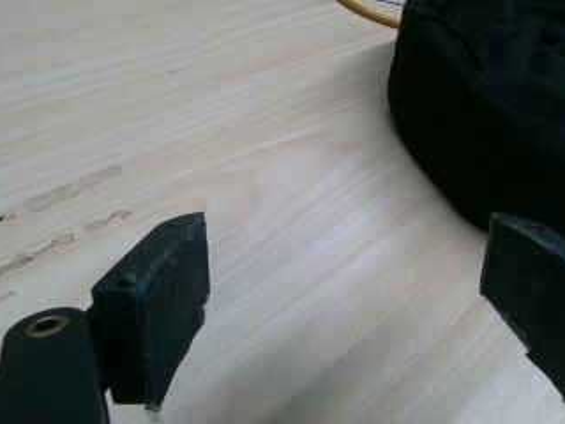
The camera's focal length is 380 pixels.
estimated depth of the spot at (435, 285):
15.6 centimeters.
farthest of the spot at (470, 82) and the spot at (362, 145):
The spot at (362, 145).
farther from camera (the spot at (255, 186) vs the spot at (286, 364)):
The spot at (255, 186).
